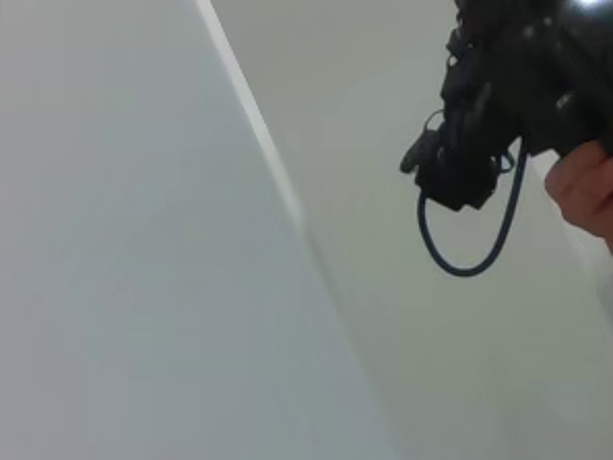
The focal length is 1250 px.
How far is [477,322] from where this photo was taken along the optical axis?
1928 mm

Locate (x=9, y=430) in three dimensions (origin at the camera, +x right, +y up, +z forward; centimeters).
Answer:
(-17.5, -11.9, 75.2)

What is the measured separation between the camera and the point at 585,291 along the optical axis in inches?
76.52

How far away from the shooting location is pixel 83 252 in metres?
0.784

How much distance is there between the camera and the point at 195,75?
0.824 m

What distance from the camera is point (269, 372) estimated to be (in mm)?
757

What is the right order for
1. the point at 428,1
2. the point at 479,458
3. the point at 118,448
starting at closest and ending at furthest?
1. the point at 118,448
2. the point at 479,458
3. the point at 428,1

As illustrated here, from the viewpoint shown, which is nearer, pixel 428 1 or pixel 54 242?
pixel 54 242

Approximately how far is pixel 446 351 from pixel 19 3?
1192 mm

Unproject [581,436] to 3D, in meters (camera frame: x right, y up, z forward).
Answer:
(0.412, -0.311, 1.858)

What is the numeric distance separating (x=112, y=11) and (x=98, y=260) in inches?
6.71

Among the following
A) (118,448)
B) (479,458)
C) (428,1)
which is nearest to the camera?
(118,448)

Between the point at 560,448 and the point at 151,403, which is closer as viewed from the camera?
the point at 151,403

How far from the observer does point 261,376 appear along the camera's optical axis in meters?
0.756

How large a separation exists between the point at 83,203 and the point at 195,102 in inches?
3.79

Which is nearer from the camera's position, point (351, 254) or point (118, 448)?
point (118, 448)

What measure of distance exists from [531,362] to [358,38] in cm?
62.6

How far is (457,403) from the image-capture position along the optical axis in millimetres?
1876

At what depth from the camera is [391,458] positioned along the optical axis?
74.0 centimetres

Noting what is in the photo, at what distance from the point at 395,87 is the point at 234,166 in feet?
4.330

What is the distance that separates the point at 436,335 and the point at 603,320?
262 mm

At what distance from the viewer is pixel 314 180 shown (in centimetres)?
203.5

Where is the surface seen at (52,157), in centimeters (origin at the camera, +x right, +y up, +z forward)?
(-15.8, 4.5, 80.4)
